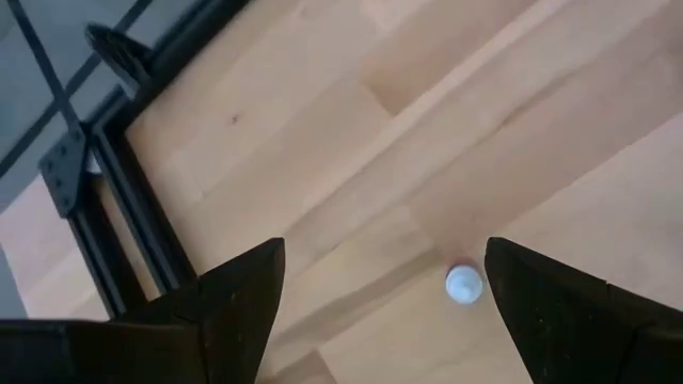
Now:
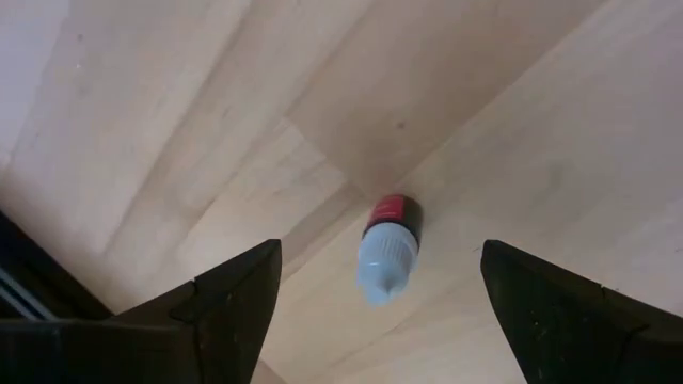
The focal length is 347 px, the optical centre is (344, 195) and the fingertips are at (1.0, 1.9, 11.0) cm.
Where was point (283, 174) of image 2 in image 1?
[390, 235]
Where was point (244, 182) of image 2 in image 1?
[362, 237]
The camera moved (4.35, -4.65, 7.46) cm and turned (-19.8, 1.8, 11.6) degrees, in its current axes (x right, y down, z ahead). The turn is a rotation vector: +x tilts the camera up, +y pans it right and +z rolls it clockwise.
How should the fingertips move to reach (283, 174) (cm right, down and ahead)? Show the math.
Match in image 1: (390, 235)
Lens distortion: small
Without the rotation = (390, 235) rotated by (19.8, -1.8, -11.6) degrees = (375, 105)
Disparity in x = 375 - 283 = 92 px
Pixels from centre = 375 - 344 = 31 px
Depth = (focal length * move right - pixels from centre * move ahead) / disparity = (347 * 4.35 - 31 * 7.46) / 92 = (1509.45 - 231.26) / 92 = 1278.19 / 92 = 13.9 cm
Right of the camera = (x - centre x) * depth / focal length = (283 - 344) * 13.9 / 347 = -2.4 cm
Down from the camera = (y - centre y) * depth / focal length = (174 - 195) * 13.9 / 347 = -0.8 cm
Offset = (right, down, depth) - fingertips = (-2.4, -0.8, 13.9) - (1.0, 1.9, 11.0) = (-3.4, -2.7, 2.9) cm
If I closed now, would that point be between the fingertips? no
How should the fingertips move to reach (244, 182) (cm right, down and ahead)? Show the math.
Match in image 1: (362, 237)
Lens distortion: small
Without the rotation = (362, 237) rotated by (19.8, -1.8, -11.6) degrees = (347, 113)
Disparity in x = 347 - 244 = 103 px
Pixels from centre = 347 - 344 = 3 px
Depth = (focal length * move right - pixels from centre * move ahead) / disparity = (347 * 4.35 - 3 * 7.46) / 103 = (1509.45 - 22.38) / 103 = 1487.07 / 103 = 14.4 cm
Right of the camera = (x - centre x) * depth / focal length = (244 - 344) * 14.4 / 347 = -4.1 cm
Down from the camera = (y - centre y) * depth / focal length = (182 - 195) * 14.4 / 347 = -0.5 cm
Offset = (right, down, depth) - fingertips = (-4.1, -0.5, 14.4) - (1.0, 1.9, 11.0) = (-5.1, -2.4, 3.4) cm
If I closed now, would that point be between the fingertips? no
